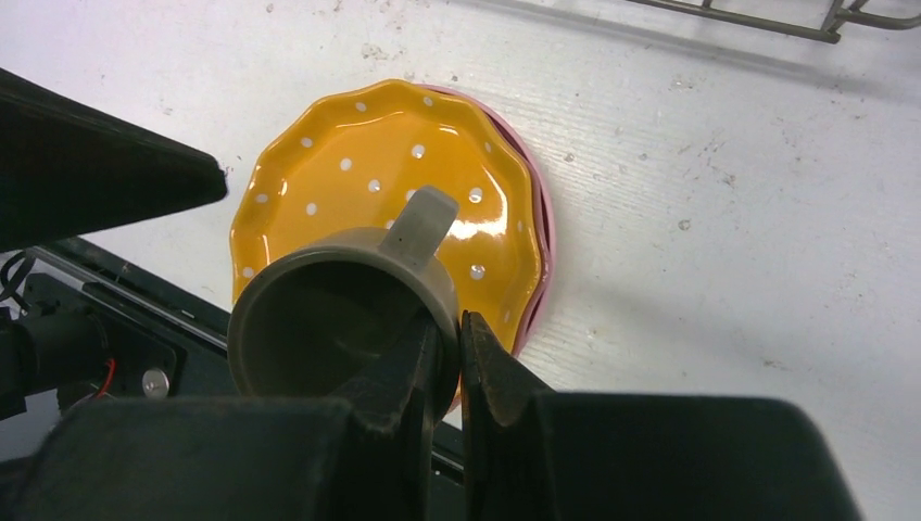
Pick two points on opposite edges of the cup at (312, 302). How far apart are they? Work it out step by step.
Physical size ≈ 6.3 cm
Endpoints: (230, 319), (449, 276)
Apparent size = sqrt((449 - 230)^2 + (319 - 276)^2) = 223 px
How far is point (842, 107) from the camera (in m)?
0.247
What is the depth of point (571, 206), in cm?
29.3
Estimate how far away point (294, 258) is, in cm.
12.6
